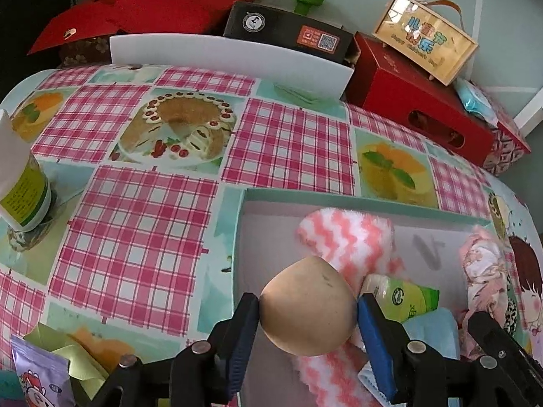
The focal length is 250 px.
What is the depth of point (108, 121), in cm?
18.6
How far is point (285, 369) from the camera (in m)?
0.146
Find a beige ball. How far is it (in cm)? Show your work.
Position in the image: (308, 311)
Opposite edges: (280, 272), (335, 348)
Span in the image = sqrt((335 - 280)^2 + (348 - 272)^2) = 94 px
Physical span ≈ 4.5 cm
Distance = focal length * physical span / span in the image = 250 * 4.5 / 94 = 12.0 cm
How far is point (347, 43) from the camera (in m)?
0.291
